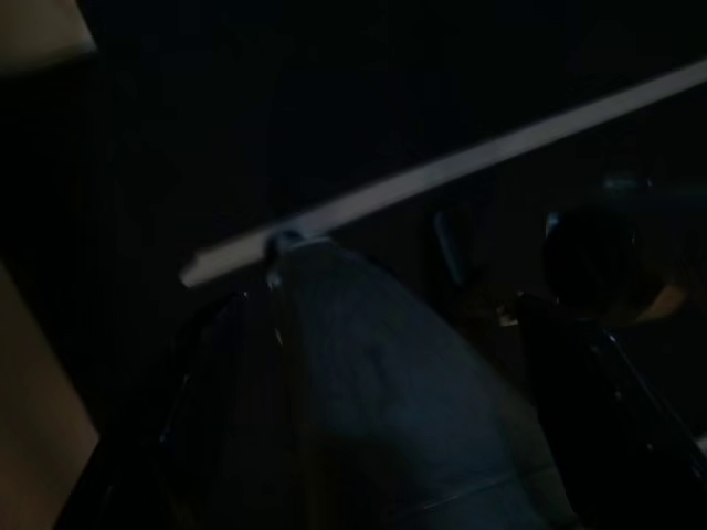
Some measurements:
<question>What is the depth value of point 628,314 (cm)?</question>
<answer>26.2 cm</answer>
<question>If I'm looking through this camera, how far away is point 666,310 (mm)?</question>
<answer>260 mm</answer>
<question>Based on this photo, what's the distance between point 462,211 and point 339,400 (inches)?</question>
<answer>20.9 in</answer>
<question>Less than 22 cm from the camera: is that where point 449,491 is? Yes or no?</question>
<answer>Yes</answer>
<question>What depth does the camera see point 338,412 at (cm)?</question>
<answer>12.1 cm</answer>
